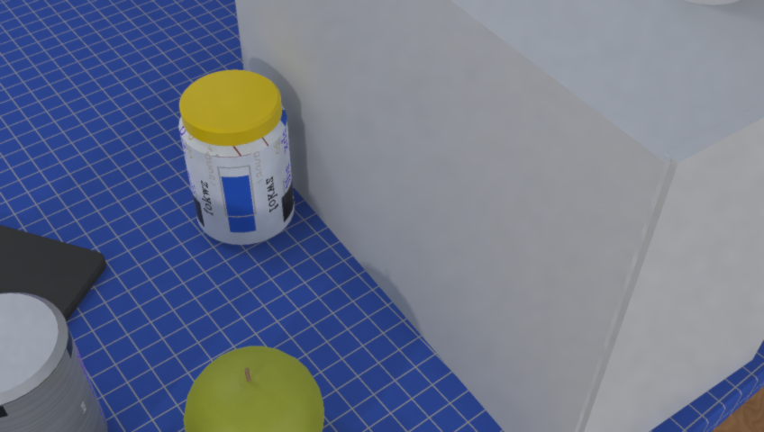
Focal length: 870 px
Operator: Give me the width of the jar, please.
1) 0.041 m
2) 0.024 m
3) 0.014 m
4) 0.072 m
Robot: 4) 0.072 m
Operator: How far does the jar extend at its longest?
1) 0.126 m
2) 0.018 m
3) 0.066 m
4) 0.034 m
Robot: 1) 0.126 m
